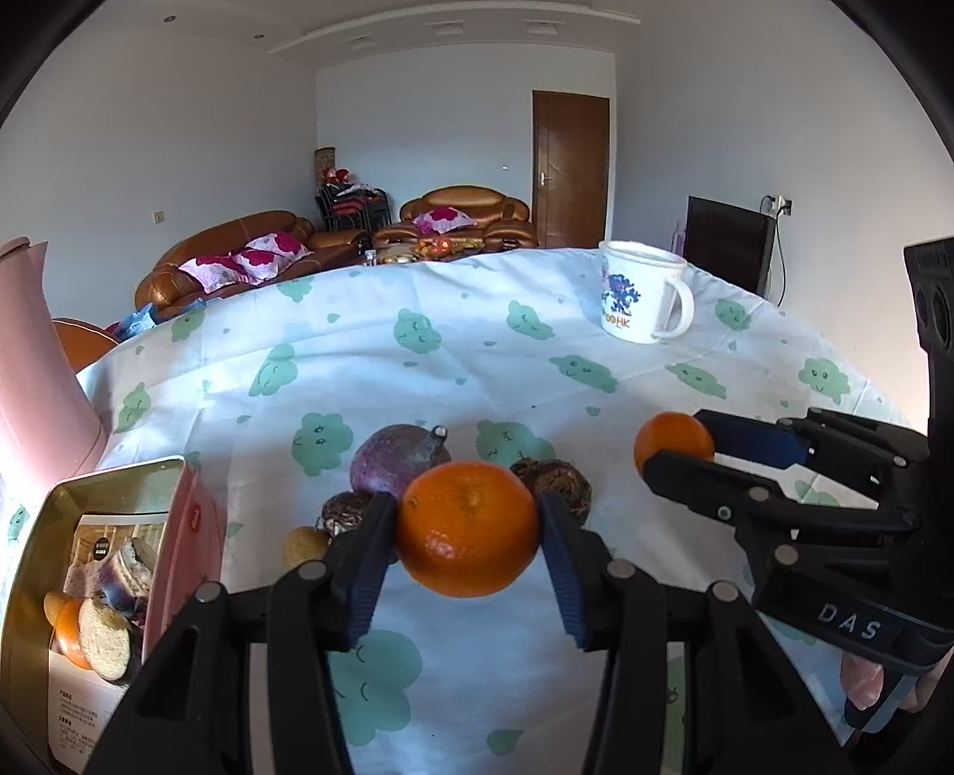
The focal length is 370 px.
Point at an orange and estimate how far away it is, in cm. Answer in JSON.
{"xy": [468, 528], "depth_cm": 9.8}
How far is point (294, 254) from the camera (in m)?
2.498
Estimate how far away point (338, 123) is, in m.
3.221
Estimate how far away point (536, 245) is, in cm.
315.1
